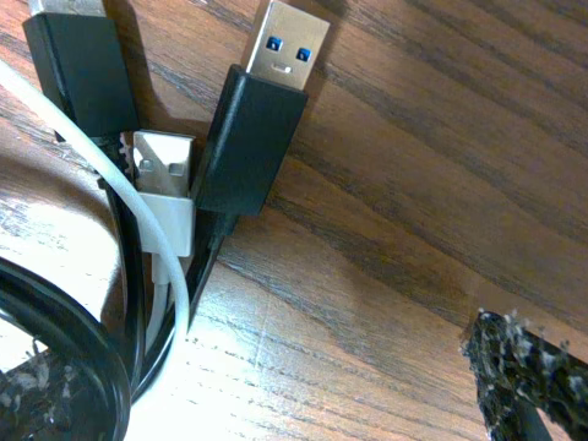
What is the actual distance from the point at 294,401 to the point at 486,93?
8.6 cm

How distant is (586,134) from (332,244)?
0.198 feet

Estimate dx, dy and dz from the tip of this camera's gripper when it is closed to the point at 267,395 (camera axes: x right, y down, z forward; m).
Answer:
(-0.003, 0.011, 0.008)

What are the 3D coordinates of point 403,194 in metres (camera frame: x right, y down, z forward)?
(0.024, -0.006, 0.090)

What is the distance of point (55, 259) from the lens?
3.49 inches

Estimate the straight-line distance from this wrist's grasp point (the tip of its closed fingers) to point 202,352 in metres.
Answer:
0.019

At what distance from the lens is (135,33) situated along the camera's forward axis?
77 millimetres

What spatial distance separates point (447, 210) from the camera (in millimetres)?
91

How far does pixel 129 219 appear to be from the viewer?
0.083 meters

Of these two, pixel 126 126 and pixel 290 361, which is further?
pixel 290 361

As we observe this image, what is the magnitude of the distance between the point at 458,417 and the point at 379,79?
0.090 m

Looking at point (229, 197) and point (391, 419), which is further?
point (391, 419)

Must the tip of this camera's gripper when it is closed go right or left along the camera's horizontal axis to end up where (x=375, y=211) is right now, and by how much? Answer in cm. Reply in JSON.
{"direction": "right", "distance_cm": 2.2}

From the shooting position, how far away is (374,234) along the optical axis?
9.2cm

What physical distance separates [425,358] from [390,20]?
0.080 metres

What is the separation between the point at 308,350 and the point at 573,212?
7.1 centimetres

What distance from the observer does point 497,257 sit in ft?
0.313

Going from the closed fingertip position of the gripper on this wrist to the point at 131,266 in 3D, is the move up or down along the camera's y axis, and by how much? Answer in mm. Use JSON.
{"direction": "up", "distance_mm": 24}

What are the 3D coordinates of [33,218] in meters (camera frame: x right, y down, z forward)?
(-0.058, 0.000, 0.086)

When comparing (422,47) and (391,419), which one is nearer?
(422,47)

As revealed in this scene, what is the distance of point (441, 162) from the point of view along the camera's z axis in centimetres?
8.8

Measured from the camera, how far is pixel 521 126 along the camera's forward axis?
0.087m

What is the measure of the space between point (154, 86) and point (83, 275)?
0.046m

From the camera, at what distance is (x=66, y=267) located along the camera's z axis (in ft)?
0.294

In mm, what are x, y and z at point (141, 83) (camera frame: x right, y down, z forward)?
(-31, -28, 80)
